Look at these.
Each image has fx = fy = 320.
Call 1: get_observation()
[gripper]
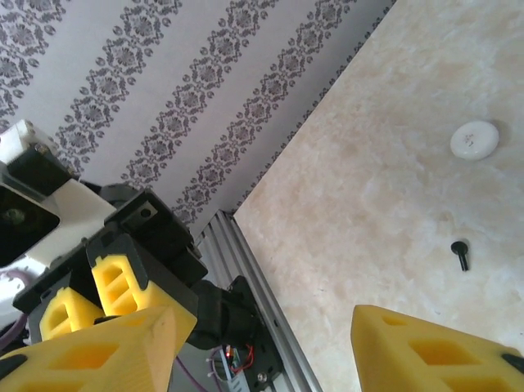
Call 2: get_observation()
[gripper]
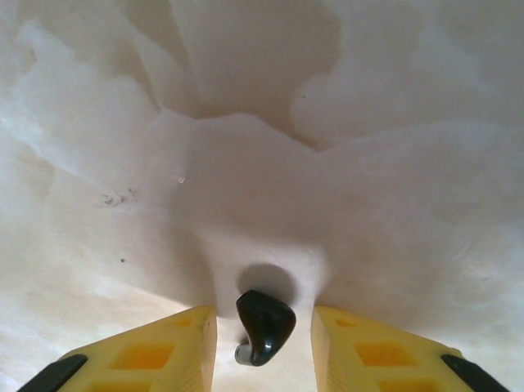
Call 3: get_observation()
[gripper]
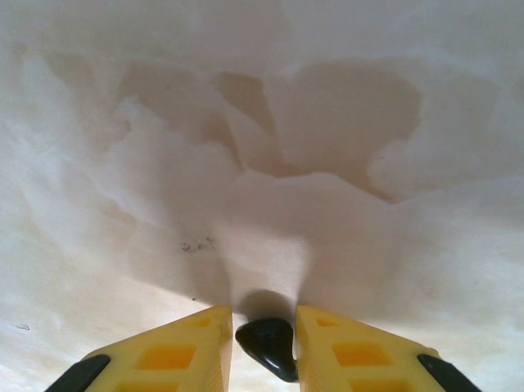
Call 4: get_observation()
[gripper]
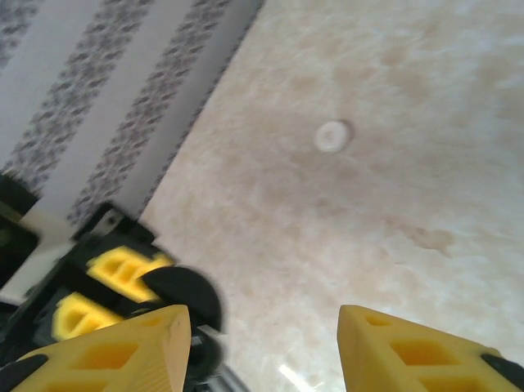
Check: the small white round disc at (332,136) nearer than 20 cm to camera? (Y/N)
N

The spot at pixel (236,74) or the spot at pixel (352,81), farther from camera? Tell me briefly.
the spot at pixel (236,74)

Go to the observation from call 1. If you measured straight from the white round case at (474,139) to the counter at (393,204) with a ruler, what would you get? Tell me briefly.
12 cm or so.

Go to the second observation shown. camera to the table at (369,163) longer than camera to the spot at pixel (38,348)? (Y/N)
N

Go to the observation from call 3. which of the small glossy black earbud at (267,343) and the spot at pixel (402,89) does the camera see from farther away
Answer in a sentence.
The small glossy black earbud at (267,343) is farther.

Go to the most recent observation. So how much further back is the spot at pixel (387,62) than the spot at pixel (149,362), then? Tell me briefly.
Around 41 cm, I think.

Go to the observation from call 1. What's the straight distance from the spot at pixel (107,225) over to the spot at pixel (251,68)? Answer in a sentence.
The distance is about 54 cm.

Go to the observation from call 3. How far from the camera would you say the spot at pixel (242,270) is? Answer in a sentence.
Its depth is about 9 cm.

